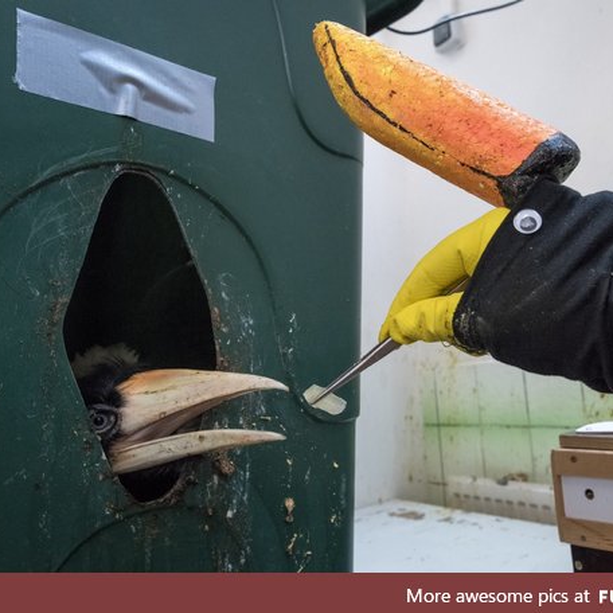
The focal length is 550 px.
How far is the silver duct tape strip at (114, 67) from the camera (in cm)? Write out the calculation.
Opposite edges: (15, 47), (214, 116)
Actual span: about 19.0 cm
Span in the image = sqrt((214 - 15)^2 + (116 - 47)^2) = 211 px
Distance from the camera = focal length * actual span / span in the image = 550 * 19.0 / 211 = 49.5 cm
